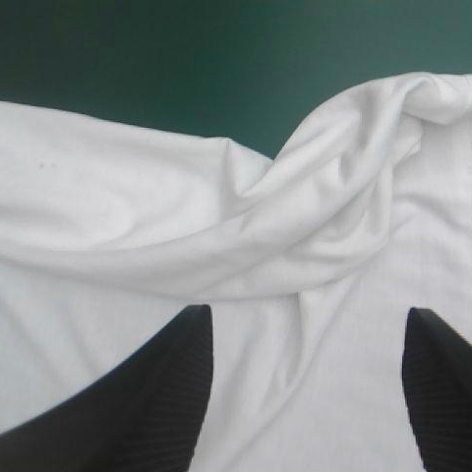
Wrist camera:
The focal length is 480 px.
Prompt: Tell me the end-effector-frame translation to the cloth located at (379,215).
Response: Right by 1.7 in, down by 1.0 in, forward by 6.1 in.

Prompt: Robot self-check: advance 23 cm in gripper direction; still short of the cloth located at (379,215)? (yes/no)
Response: No.

